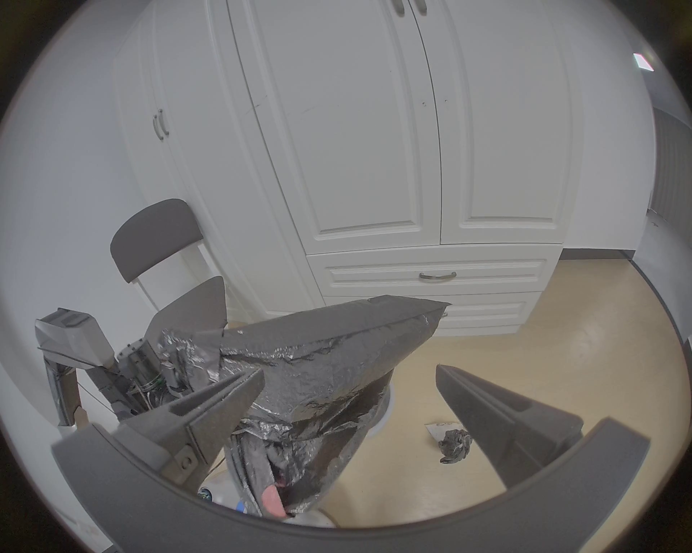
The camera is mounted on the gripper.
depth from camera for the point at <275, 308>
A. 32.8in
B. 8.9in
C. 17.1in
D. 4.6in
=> A.
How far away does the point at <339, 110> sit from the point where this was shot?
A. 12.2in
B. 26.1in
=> A.
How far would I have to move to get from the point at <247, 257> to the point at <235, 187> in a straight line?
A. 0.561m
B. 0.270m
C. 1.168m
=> B.
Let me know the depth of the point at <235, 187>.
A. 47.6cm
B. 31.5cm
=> A.
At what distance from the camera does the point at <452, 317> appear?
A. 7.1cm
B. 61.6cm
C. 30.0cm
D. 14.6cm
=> B.
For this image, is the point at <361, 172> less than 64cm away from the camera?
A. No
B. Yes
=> B.
